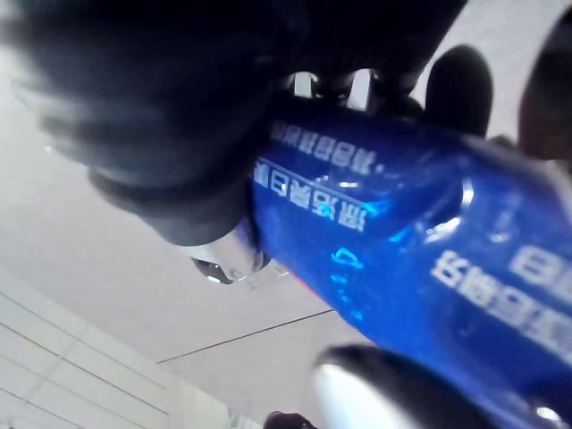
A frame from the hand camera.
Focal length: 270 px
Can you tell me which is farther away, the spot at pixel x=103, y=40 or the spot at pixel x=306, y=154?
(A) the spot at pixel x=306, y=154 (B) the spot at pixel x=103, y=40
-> (A) the spot at pixel x=306, y=154
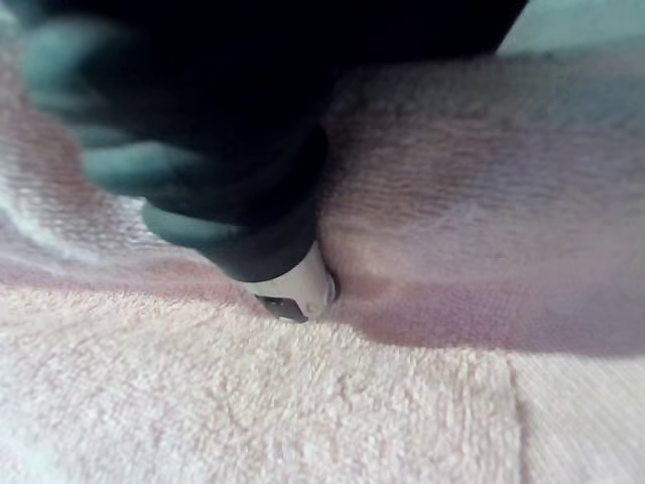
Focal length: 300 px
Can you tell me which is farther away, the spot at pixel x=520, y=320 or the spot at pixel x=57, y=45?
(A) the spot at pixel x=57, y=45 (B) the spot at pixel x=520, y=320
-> (B) the spot at pixel x=520, y=320
